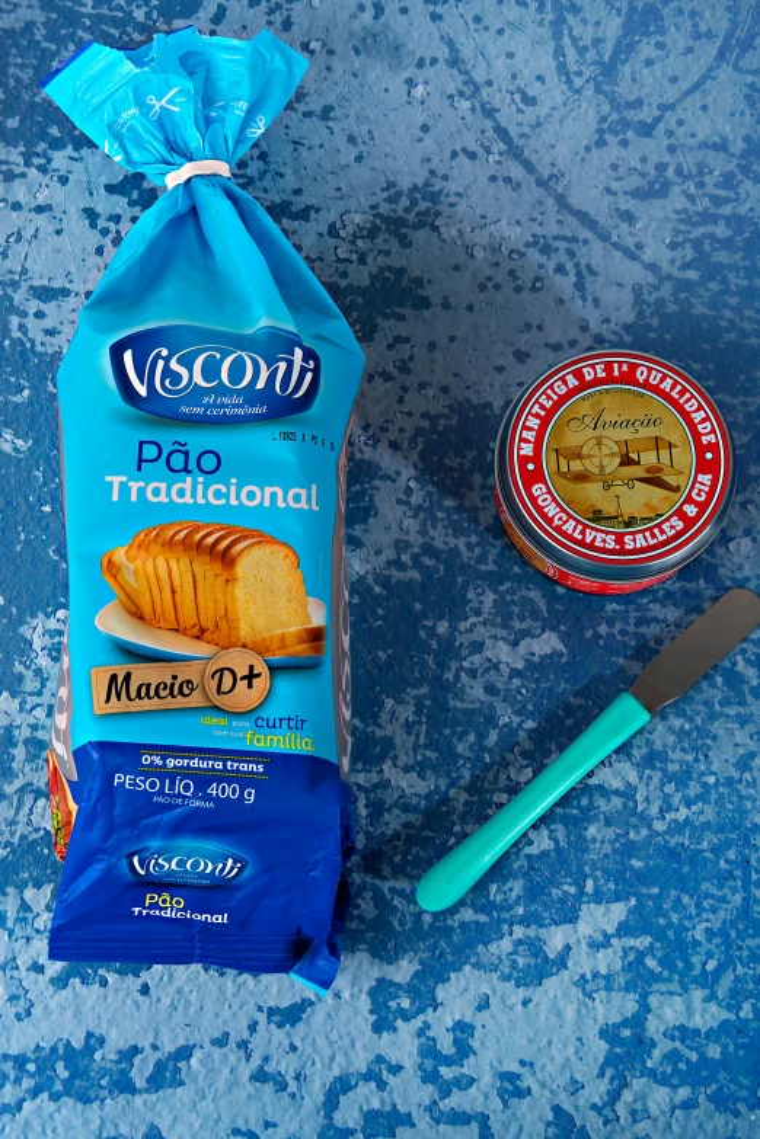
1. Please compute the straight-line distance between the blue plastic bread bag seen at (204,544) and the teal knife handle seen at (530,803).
0.167 m.
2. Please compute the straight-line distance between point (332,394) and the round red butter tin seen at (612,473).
0.113 m.
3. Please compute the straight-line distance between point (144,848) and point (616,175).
0.341 m.
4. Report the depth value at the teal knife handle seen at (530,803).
0.615 m.
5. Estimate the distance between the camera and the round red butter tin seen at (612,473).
0.604 m.
